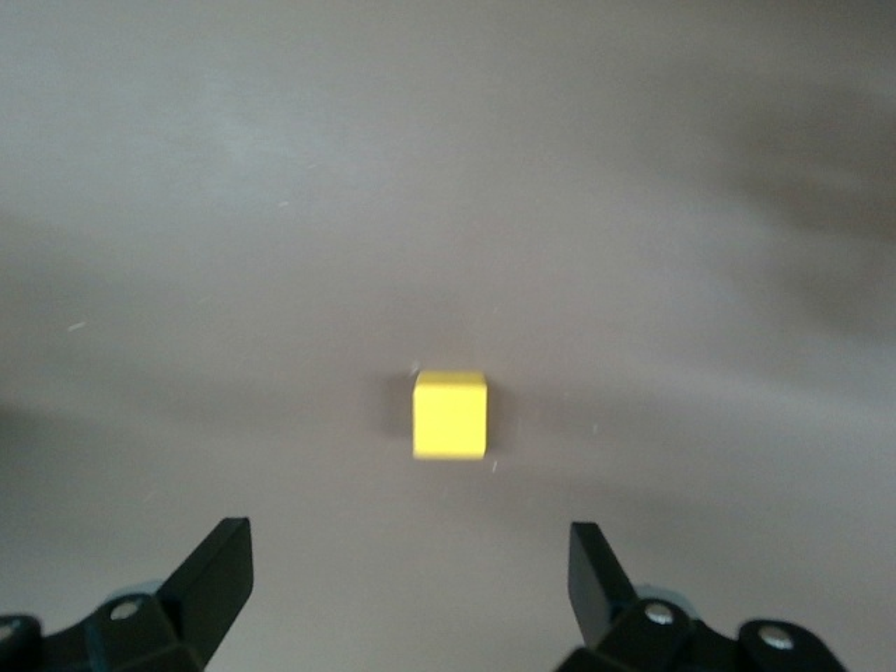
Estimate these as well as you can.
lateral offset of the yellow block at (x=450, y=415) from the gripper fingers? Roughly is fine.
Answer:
I'd say 1 centimetre right.
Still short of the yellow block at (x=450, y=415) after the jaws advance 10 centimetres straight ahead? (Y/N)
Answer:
Y
